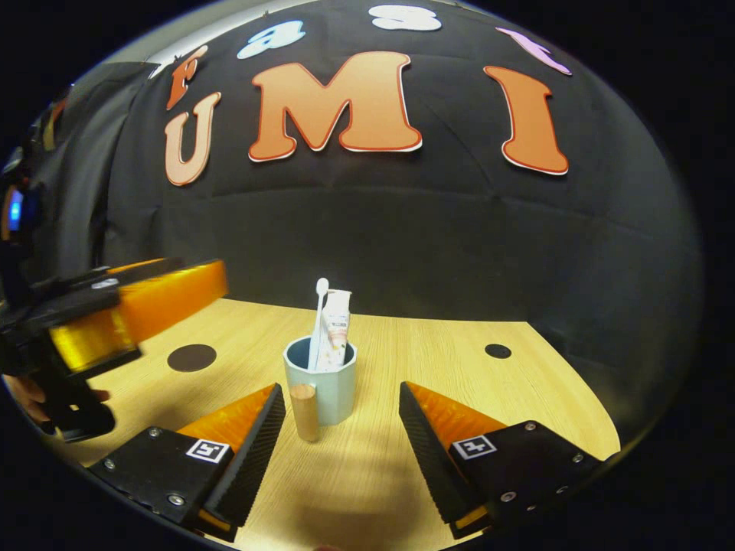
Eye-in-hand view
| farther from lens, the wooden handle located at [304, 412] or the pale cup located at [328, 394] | the pale cup |
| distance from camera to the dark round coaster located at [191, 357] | 29.1 cm |
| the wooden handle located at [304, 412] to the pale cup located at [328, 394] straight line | 4.3 cm |
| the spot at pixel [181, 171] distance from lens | 45.3 cm |
